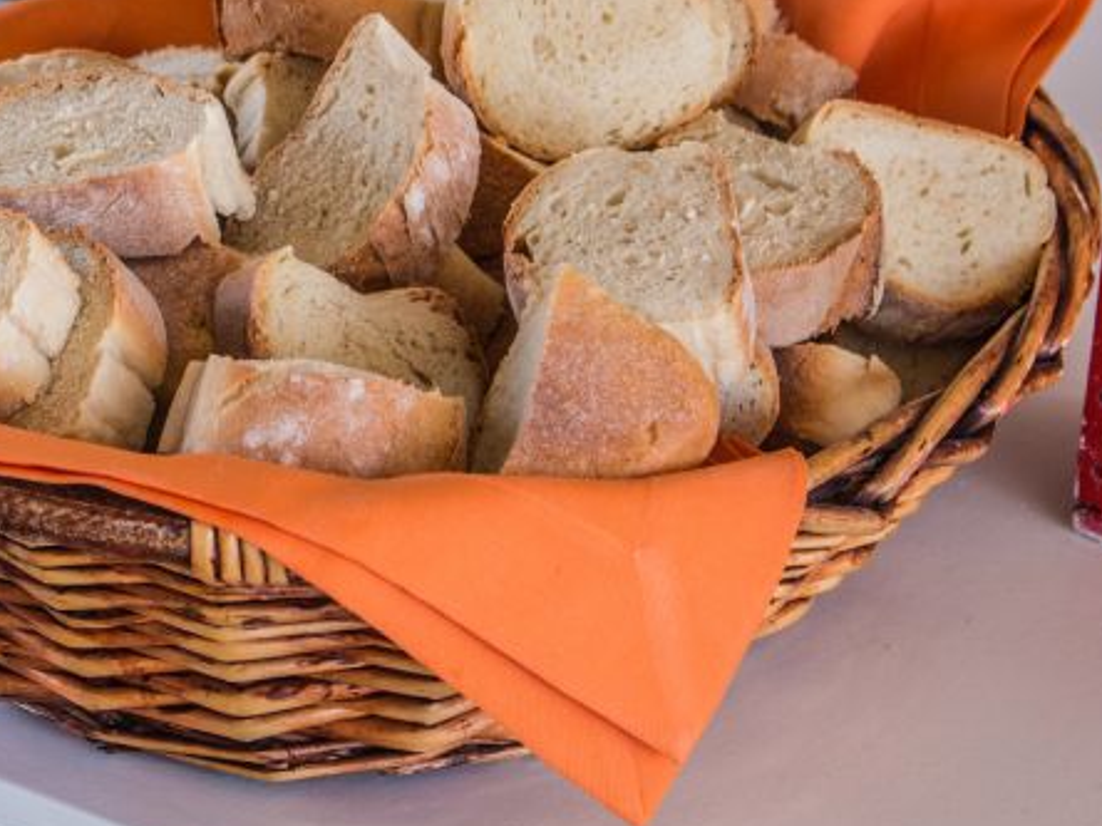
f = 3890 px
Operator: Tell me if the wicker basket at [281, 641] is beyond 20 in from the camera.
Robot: Yes
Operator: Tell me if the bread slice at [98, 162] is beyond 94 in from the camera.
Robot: No
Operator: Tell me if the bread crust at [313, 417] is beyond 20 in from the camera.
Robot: Yes
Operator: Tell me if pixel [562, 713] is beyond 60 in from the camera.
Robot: No
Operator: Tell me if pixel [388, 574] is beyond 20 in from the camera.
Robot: Yes
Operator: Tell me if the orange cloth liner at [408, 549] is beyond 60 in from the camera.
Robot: No
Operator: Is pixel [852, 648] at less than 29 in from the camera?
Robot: No
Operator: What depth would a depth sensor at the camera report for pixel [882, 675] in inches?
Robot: Approx. 44.3 in
